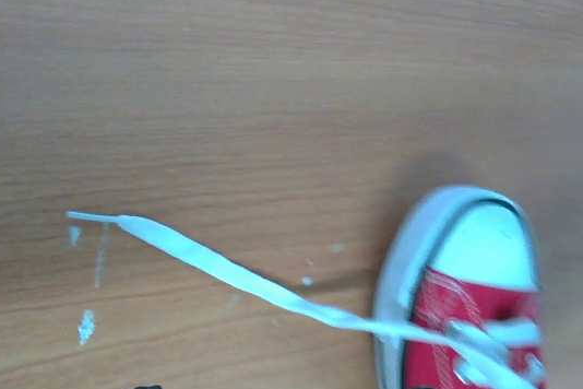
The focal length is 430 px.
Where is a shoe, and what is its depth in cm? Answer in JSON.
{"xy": [460, 273], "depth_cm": 18.8}
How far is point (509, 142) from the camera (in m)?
0.271
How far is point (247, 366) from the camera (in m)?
0.194
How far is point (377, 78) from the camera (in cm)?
24.0
